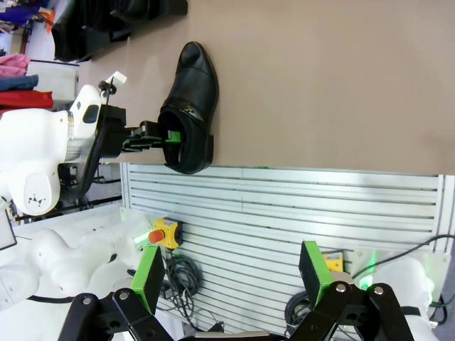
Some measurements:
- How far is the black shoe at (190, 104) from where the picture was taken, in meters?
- 0.459 m.
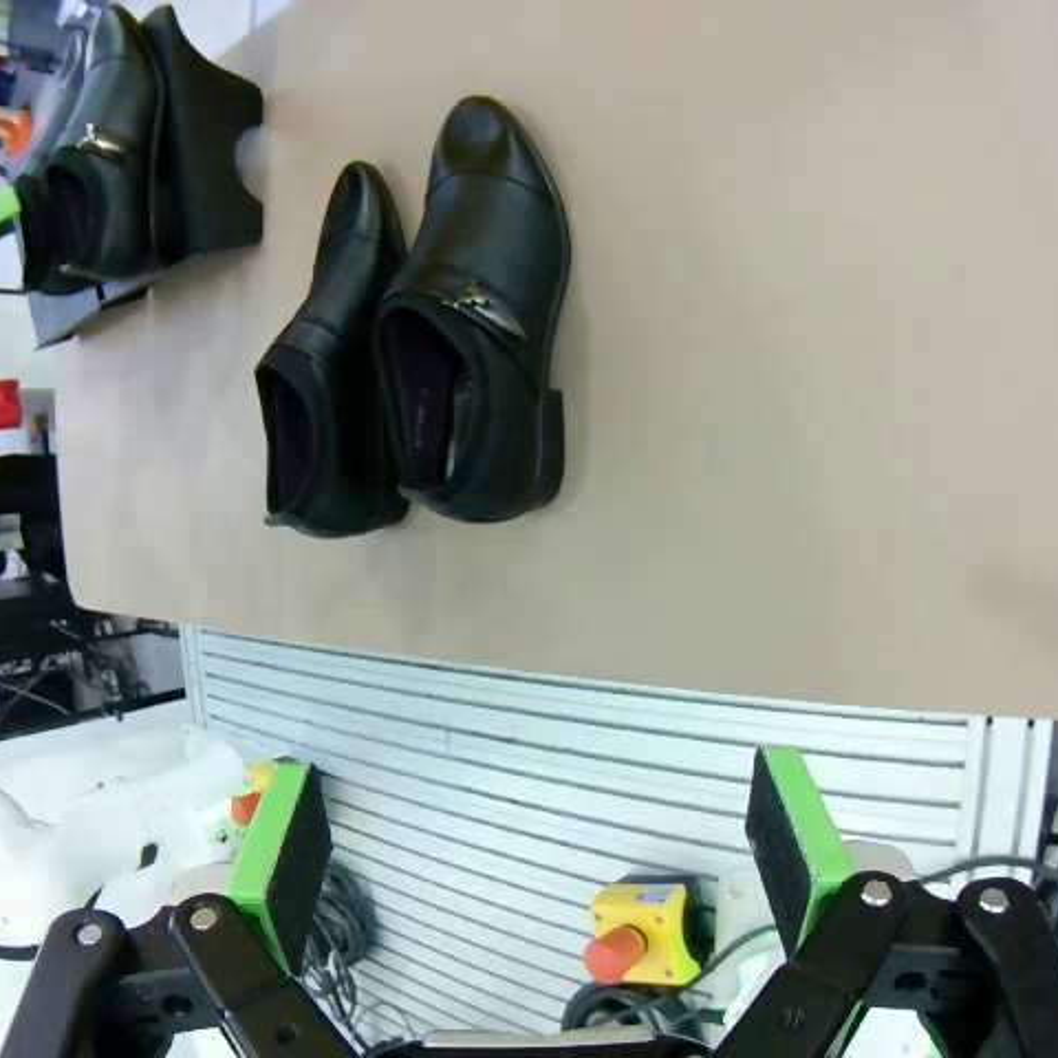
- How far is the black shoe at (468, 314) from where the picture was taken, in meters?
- 0.413 m.
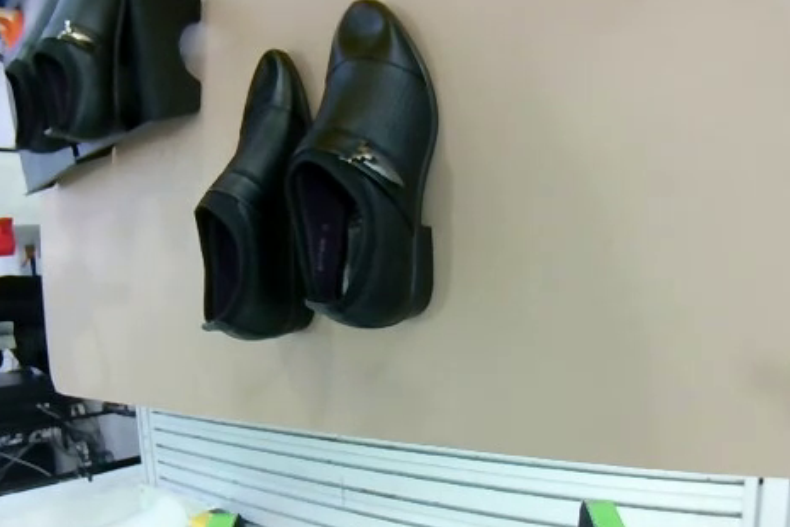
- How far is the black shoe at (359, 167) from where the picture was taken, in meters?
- 0.413 m.
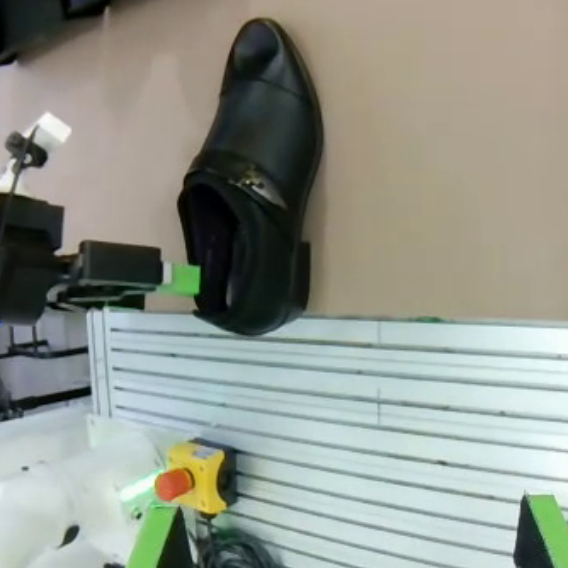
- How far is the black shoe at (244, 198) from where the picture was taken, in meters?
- 0.454 m.
